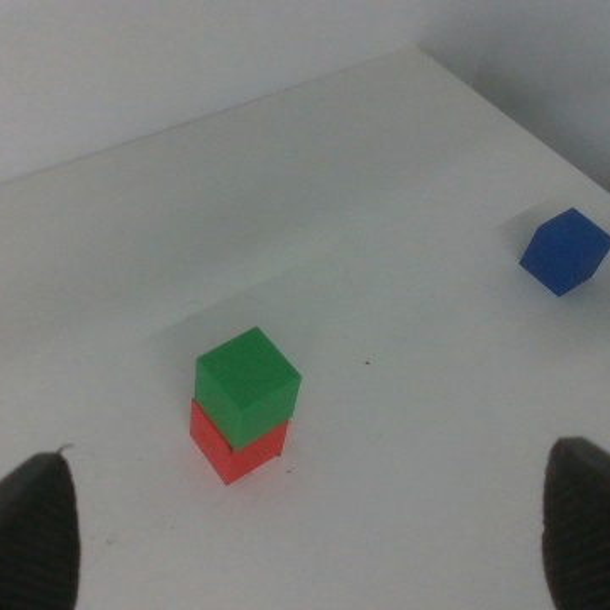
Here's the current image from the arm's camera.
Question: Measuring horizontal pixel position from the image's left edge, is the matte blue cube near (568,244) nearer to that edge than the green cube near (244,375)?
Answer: No.

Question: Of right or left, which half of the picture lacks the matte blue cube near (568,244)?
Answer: Left.

